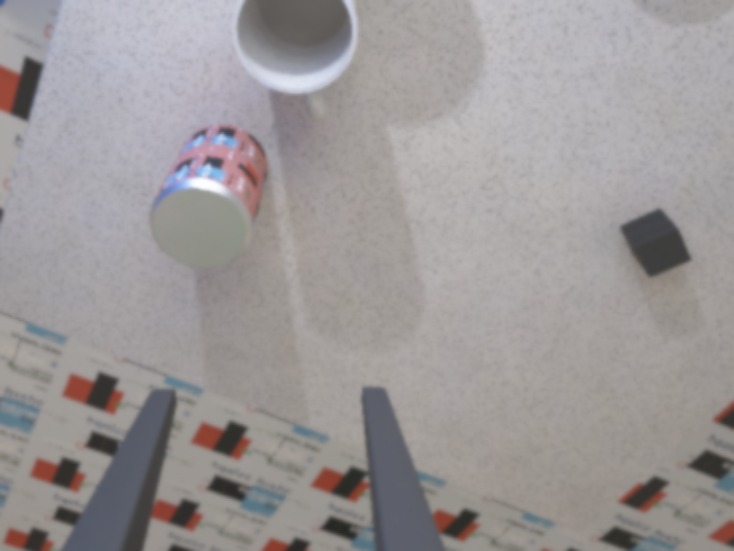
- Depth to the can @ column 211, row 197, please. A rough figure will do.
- 42 centimeters
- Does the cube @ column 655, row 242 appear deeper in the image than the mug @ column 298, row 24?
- Yep
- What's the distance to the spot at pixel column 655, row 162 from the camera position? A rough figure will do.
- 54 centimeters
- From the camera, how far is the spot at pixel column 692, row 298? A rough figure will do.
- 62 centimeters
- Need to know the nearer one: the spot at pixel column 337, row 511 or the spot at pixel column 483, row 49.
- The spot at pixel column 483, row 49
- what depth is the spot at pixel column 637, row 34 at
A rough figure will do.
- 48 centimeters
